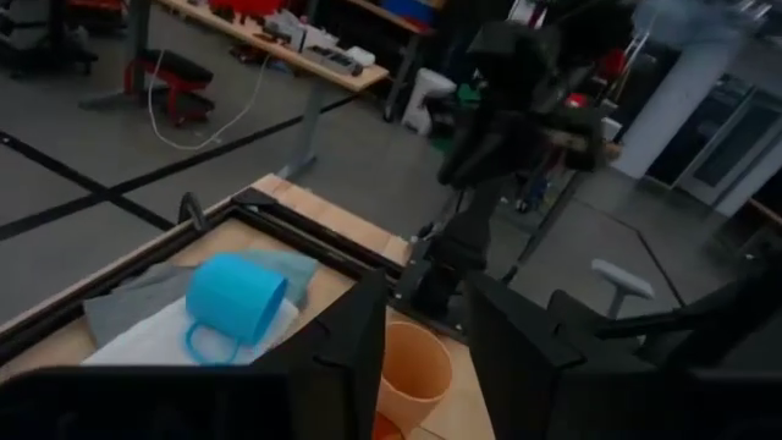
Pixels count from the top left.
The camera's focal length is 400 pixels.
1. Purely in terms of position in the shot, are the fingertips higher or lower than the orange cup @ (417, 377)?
The fingertips are higher in the shot.
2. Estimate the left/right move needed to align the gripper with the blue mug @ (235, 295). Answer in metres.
Something like 0.184 metres to the left.
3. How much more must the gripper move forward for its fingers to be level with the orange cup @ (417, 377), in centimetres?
The orange cup @ (417, 377): 20.8 centimetres.
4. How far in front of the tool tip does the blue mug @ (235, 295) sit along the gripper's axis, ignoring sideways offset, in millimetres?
About 281 millimetres along the axis.
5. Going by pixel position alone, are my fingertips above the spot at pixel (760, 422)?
Yes.
